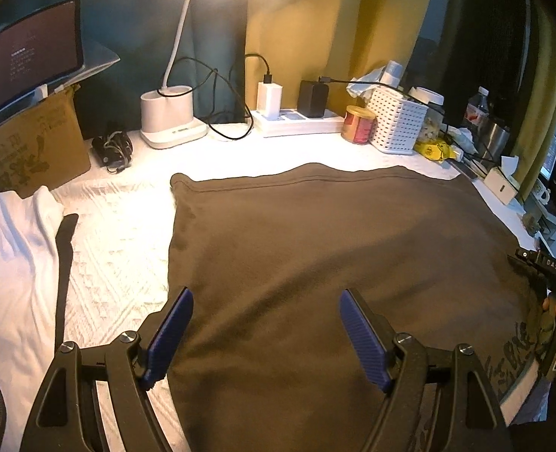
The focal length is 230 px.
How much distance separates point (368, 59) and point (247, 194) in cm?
37.8

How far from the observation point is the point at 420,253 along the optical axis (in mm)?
201

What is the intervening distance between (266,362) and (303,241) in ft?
0.337

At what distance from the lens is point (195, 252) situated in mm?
174

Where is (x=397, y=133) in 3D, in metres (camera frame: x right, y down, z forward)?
(0.222, -0.169, 0.362)

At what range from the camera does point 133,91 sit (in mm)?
278

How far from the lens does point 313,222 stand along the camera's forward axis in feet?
0.696

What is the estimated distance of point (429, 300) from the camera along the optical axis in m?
0.177

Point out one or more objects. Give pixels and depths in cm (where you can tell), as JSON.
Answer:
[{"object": "olive-brown garment", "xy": [306, 245], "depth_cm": 19.1}, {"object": "red tin", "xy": [358, 125], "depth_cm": 37.1}, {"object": "white basket", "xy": [397, 125], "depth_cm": 34.8}, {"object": "white textured cover", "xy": [117, 237], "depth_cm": 18.2}, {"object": "white garment", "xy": [14, 267]}, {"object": "cardboard box", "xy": [31, 149]}]

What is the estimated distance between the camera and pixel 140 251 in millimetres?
178

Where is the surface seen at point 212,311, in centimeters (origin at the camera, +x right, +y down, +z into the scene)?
(-4.4, 5.8, 14.5)

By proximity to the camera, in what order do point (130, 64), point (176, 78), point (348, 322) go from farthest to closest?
point (176, 78), point (130, 64), point (348, 322)

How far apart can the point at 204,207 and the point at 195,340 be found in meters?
0.124

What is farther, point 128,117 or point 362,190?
point 128,117

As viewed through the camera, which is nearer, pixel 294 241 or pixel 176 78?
pixel 294 241

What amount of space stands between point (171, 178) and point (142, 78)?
0.701ft

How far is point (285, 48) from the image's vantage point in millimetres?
305

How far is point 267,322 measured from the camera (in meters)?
0.143
